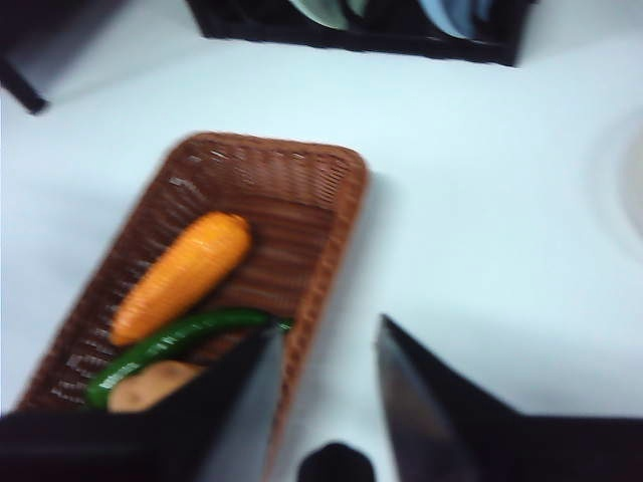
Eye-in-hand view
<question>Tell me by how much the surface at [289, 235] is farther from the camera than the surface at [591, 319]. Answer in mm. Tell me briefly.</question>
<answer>Just about 76 millimeters.</answer>
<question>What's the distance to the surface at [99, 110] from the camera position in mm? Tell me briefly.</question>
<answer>Its depth is about 581 millimeters.</answer>
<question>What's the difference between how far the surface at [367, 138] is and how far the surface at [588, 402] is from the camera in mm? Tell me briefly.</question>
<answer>Something like 158 millimeters.</answer>
